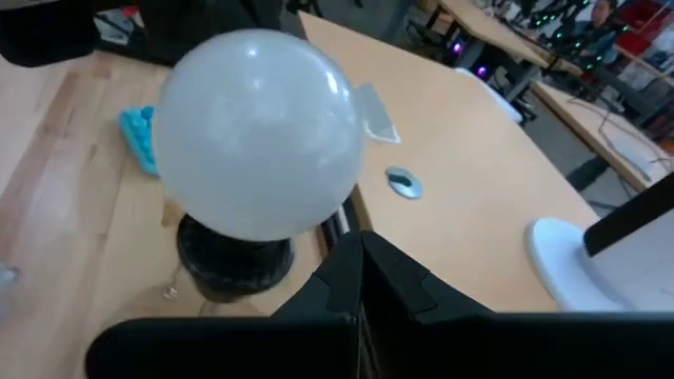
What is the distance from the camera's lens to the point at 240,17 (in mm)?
145

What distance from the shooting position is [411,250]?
1.718 ft

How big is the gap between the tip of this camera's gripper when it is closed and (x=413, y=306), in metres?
0.047

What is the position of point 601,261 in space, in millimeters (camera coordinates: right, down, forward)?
(483, 129, 613)

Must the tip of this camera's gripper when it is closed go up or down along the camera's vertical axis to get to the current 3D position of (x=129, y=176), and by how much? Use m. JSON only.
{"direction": "up", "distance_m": 0.034}

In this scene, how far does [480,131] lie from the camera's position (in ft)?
3.323

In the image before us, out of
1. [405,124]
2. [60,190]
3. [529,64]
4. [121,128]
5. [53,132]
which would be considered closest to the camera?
[60,190]

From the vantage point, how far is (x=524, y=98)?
3.466 m

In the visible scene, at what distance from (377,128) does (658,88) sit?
519.2cm

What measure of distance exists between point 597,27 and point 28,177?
4419 millimetres

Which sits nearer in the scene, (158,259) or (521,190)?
(158,259)

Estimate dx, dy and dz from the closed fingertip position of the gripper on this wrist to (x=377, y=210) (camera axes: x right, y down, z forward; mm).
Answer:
(60, 14, 443)

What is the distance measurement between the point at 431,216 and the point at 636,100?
4846 mm

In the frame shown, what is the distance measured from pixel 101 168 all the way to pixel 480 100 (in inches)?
46.85

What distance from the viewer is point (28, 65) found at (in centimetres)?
15.4

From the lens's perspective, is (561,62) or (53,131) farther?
(561,62)

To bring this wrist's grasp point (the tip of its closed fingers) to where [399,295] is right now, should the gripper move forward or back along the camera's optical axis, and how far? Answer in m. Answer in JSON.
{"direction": "back", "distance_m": 0.043}

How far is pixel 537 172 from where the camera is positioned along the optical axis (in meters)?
0.995

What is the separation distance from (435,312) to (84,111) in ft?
1.678

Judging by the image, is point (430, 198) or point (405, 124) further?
point (405, 124)

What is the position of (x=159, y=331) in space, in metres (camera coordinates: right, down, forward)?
(-0.018, 0.014, 0.035)

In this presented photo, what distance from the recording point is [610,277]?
60.2 cm

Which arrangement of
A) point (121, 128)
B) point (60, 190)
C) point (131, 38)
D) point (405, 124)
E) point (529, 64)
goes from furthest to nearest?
point (529, 64), point (405, 124), point (131, 38), point (121, 128), point (60, 190)

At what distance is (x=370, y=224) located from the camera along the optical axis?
0.523 m

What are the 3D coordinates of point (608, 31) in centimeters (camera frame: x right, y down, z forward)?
(272.2, -156.9, 337.6)

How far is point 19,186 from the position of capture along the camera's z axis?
33.5cm

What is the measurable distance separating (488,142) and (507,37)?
211.1 centimetres
